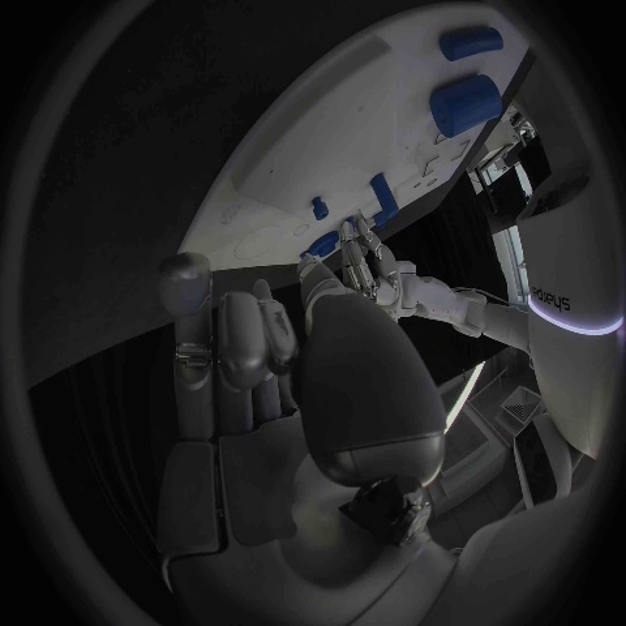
Along the viewing direction, how far away is the surface at (369, 183) (millimetres)? Return JSON.
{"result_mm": 155}
Along the viewing direction, how far away is the surface at (268, 148) (millimetres)? Return JSON.
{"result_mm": 73}
Along the viewing direction, how far away is the surface at (464, 264) (millimetres)? Return JSON.
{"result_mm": 1223}
Along the viewing direction, how far away is the surface at (221, 224) (millimetres)? Return JSON.
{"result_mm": 123}
Along the viewing direction, how far away is the surface at (338, 181) (millimetres)? Return JSON.
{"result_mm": 130}
Along the viewing direction, how far away is the surface at (211, 244) (millimetres)? Return JSON.
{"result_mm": 137}
Would you say the surface at (376, 123) sits under 40 millimetres away from the camera? Return JSON.
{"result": false}
